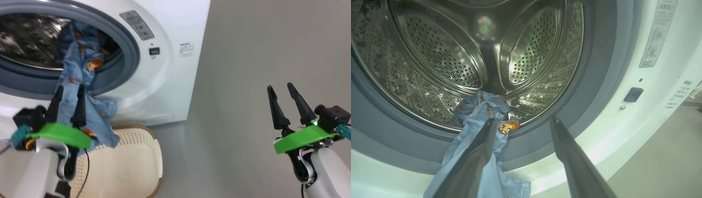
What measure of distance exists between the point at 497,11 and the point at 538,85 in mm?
272

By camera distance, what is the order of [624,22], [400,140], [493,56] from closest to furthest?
[624,22], [400,140], [493,56]

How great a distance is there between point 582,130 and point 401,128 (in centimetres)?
27.0

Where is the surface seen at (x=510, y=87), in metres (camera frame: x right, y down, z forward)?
(-0.063, -0.044, 0.559)

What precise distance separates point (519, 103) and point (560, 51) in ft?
0.778

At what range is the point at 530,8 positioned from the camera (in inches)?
16.63

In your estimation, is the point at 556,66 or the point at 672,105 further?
the point at 556,66

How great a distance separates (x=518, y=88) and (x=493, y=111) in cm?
26.0

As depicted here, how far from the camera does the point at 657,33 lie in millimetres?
147

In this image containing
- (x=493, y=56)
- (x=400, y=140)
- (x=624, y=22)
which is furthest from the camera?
(x=493, y=56)

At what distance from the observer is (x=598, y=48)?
179 mm

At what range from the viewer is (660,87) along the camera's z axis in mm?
183

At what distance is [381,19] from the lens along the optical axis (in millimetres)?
335

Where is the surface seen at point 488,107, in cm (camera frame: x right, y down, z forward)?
(-8.9, 2.1, 32.9)

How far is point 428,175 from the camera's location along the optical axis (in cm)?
19.3

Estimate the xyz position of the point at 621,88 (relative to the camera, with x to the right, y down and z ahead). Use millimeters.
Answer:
(127, -14, 182)

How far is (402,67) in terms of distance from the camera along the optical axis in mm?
379

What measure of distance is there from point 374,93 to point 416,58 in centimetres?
31.4

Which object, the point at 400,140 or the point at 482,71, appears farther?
the point at 482,71

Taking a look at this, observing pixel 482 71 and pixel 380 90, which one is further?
pixel 482 71

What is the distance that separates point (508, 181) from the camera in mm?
206

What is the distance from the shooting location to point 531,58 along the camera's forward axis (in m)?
0.520

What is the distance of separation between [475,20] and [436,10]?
104 millimetres
